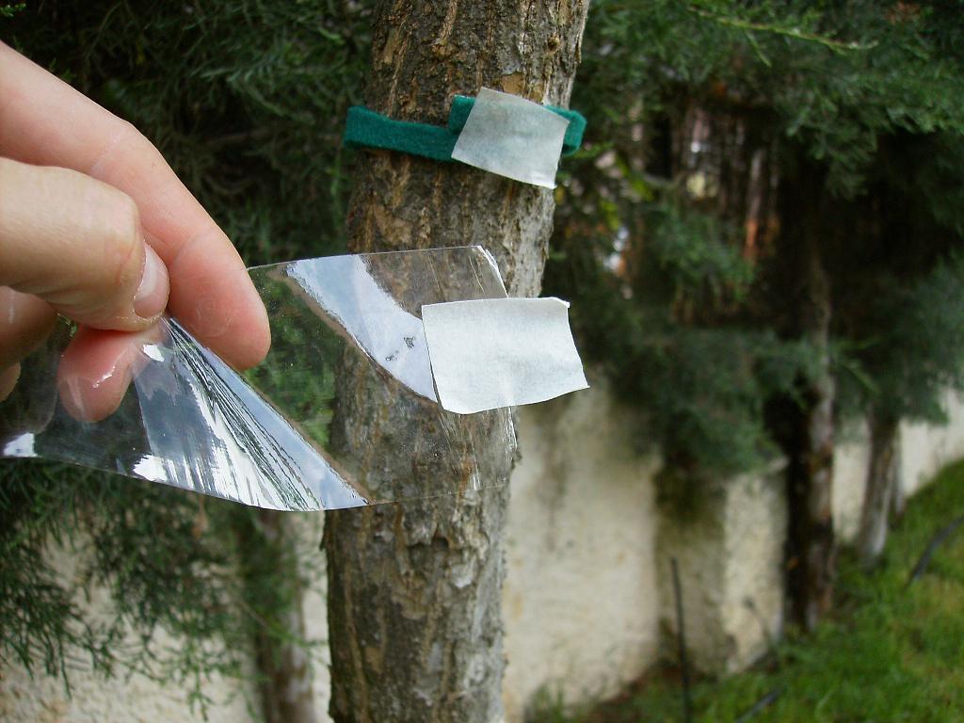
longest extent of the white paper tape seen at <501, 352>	3 cm
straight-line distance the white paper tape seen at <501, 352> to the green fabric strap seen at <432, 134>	6 cm
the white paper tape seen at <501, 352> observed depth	24 cm
